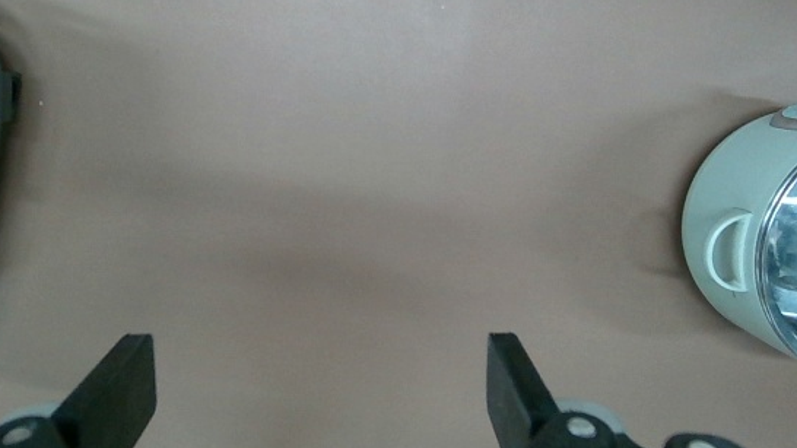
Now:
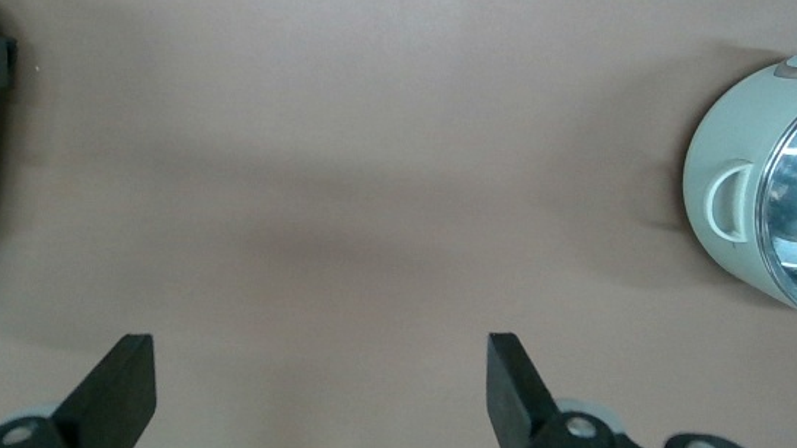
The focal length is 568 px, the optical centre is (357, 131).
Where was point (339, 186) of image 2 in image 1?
[339, 226]
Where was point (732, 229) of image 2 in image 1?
[732, 278]
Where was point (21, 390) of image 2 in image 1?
hidden
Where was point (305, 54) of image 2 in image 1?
[309, 95]
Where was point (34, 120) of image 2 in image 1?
[35, 154]
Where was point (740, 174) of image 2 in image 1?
[740, 223]
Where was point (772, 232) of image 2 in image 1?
[772, 281]
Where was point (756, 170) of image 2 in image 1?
[756, 219]
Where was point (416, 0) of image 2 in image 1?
[420, 44]
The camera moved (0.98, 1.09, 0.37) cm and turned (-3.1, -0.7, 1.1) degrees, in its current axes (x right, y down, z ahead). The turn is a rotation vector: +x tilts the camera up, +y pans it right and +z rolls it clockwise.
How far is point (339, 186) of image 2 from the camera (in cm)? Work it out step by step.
Match in image 1: (339, 226)
Lens distortion: small
With the camera's turn undone = (339, 226) rotated by (3.1, 0.7, -1.1) degrees = (348, 195)
Disparity in x = 348 - 339 = 9 px, too small to triangulate
Estimated depth ≈ 61.7 cm
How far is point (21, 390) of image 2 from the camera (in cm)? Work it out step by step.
Match in image 1: hidden, so can't triangulate
Estimated depth ≈ 65.7 cm
